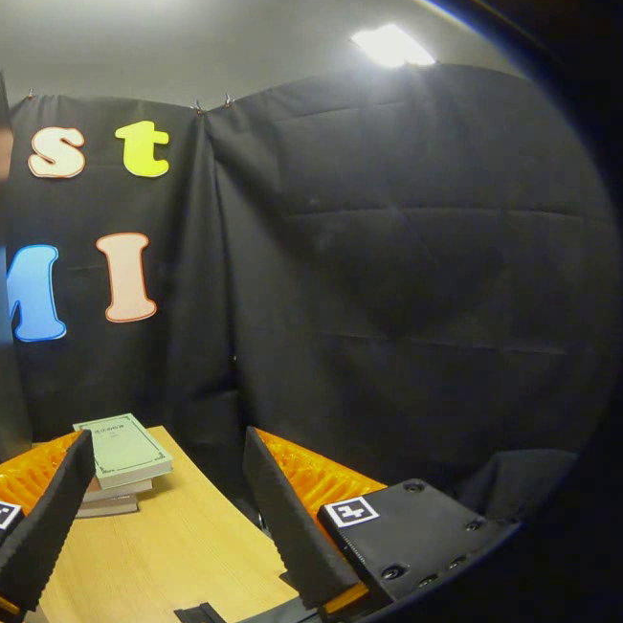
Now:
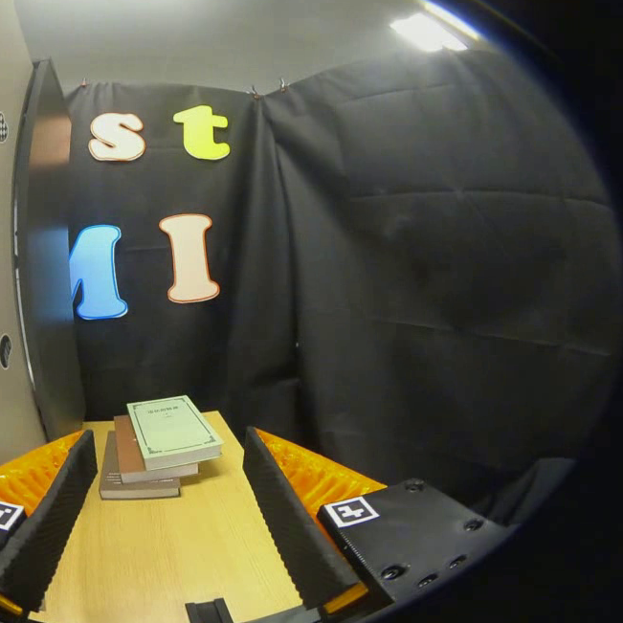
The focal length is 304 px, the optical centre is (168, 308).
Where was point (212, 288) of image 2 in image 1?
[149, 307]
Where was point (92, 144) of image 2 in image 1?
[32, 160]
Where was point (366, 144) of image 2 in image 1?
[305, 162]
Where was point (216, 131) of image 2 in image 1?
[157, 148]
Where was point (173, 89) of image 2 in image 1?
[118, 103]
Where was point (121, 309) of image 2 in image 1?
[59, 330]
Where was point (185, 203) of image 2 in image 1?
[122, 221]
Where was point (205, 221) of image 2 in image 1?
[142, 240]
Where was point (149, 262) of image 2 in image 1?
[87, 282]
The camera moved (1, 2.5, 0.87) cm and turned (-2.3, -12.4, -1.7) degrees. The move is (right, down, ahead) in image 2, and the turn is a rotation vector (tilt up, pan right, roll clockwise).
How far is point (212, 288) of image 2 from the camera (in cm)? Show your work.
In image 1: (149, 307)
Lens distortion: small
With the camera's turn undone = (149, 307) rotated by (2.3, 12.4, 1.7) degrees = (215, 295)
Disparity in y = 295 - 288 = 7 px, too small to triangulate
Depth by eye ≈ 93.7 cm
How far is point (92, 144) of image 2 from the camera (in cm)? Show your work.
In image 1: (32, 160)
Lens distortion: too large to triangulate
Depth by eye ≈ 81.7 cm
